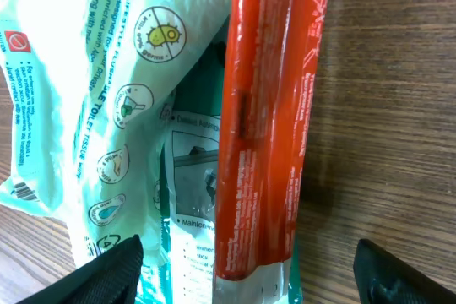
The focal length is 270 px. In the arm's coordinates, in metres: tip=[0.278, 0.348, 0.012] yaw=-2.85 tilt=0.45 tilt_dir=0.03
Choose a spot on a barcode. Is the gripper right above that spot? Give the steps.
Barcode: at (24, 192)
Where the gripper would land: (247, 251)
Offset right in the picture: about -0.076 m
Offset up in the picture: about 0.018 m
Picture right, in the arm's axes = (cos(yaw), sin(yaw)) = (cos(-2.85), sin(-2.85)) = (-0.958, -0.287)
Picture up, in the arm's axes = (-sin(yaw), cos(yaw)) = (0.287, -0.958)
Move = offset right * picture right + offset up * picture up = -0.076 * (-0.958, -0.287) + 0.018 * (0.287, -0.958) = (0.078, 0.005) m
Target = tip + move = (0.278, 0.348) + (0.078, 0.005) = (0.356, 0.353) m
Distance to move = sqrt(0.078^2 + 0.005^2) = 0.078 m
Lined up (within 0.02 m)? 0.078 >= 0.02, so no
